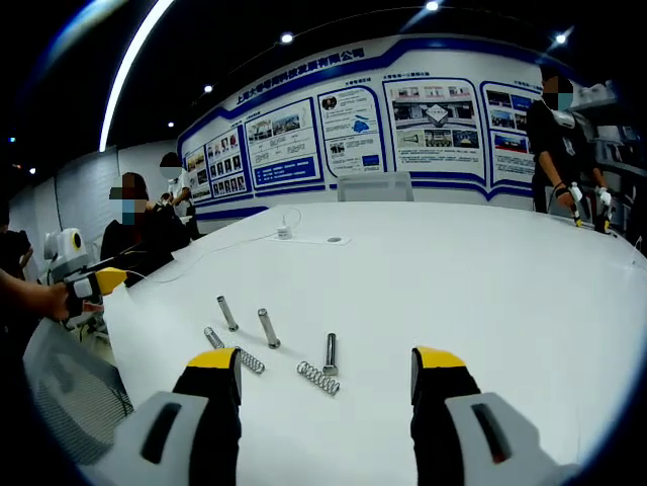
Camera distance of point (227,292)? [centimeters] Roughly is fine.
Approximately 40 cm.

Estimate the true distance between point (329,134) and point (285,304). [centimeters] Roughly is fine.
Approximately 227 cm.

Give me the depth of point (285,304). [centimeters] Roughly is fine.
Approximately 34 cm.

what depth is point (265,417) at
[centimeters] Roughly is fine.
Approximately 16 cm.

